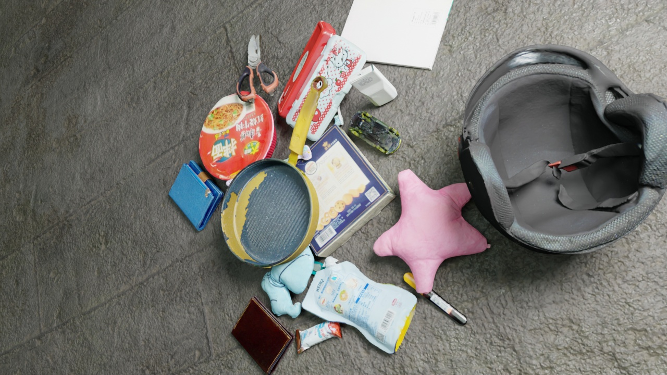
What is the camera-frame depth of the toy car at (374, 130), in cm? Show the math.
Edge pixels: (351, 118), (399, 146)
True size parallel to the image plane ~ 10.3 cm
Apparent size = sqrt((399 - 351)**2 + (146 - 118)**2) = 56 px
Focal length ~ 480 px
Distance = focal length * true size / apparent size = 480 * 10.3 / 56 = 88.3 cm
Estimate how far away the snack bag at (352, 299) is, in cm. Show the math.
Edge pixels: (312, 279), (408, 327)
True size parallel to the image plane ~ 18.6 cm
Apparent size = sqrt((408 - 312)**2 + (327 - 279)**2) = 107 px
Distance = focal length * true size / apparent size = 480 * 18.6 / 107 = 83.4 cm
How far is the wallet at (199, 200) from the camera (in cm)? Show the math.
Edge pixels: (191, 160), (200, 230)
True size parallel to the image plane ~ 15.8 cm
Apparent size = sqrt((200 - 191)**2 + (230 - 160)**2) = 71 px
Distance = focal length * true size / apparent size = 480 * 15.8 / 71 = 106.8 cm
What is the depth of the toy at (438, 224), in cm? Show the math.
Edge pixels: (375, 254), (467, 185)
True size parallel to the image plane ~ 18.6 cm
Apparent size = sqrt((467 - 375)**2 + (254 - 185)**2) = 115 px
Distance = focal length * true size / apparent size = 480 * 18.6 / 115 = 77.6 cm
